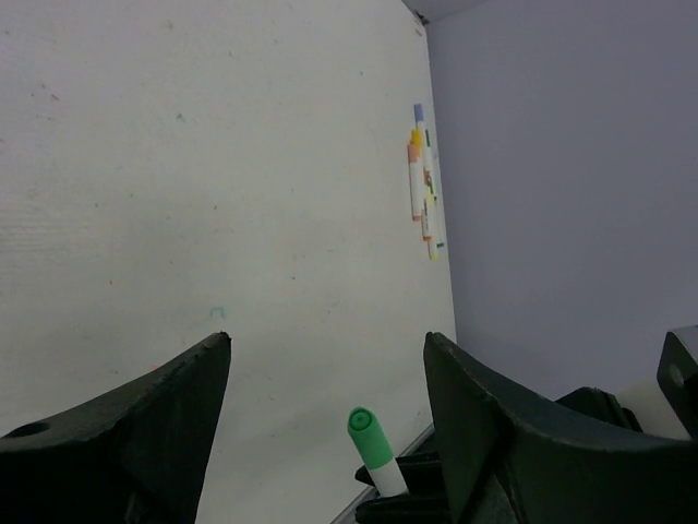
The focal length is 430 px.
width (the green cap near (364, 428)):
12 mm
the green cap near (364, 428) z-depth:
166 mm
